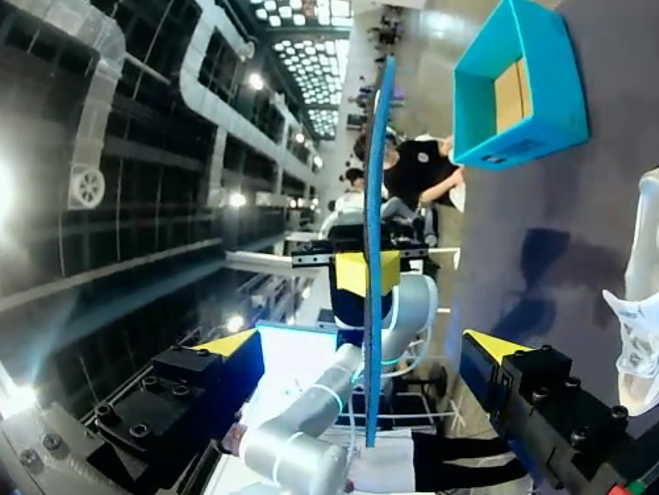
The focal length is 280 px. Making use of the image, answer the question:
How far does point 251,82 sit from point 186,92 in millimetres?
2592

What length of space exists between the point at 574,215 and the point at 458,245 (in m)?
2.594

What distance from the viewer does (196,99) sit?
476.1 cm

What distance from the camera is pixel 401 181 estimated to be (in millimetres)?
1806

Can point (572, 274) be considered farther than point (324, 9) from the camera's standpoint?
No

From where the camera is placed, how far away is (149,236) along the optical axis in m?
4.550

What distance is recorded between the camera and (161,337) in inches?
185.44

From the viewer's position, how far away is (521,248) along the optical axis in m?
0.518

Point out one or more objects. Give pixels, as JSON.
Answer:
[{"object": "insole", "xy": [378, 240]}]

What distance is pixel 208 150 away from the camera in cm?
575.3

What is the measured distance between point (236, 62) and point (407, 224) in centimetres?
591.9

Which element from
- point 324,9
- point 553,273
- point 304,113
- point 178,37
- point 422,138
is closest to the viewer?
point 553,273

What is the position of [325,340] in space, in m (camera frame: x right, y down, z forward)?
(-0.042, 0.713, 2.054)

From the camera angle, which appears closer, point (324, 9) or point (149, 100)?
point (149, 100)

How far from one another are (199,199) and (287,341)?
196.04 inches

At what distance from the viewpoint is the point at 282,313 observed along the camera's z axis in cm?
701.7

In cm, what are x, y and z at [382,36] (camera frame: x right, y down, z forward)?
(122.0, -559.2, 568.8)

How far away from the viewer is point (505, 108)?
560 mm
